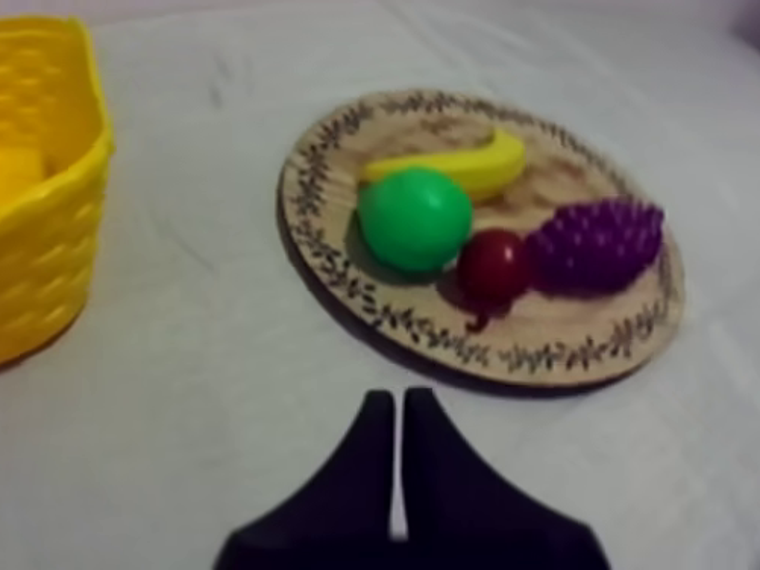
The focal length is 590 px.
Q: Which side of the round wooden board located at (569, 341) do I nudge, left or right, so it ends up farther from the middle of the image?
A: left
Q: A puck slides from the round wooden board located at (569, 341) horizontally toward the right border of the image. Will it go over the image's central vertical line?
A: no
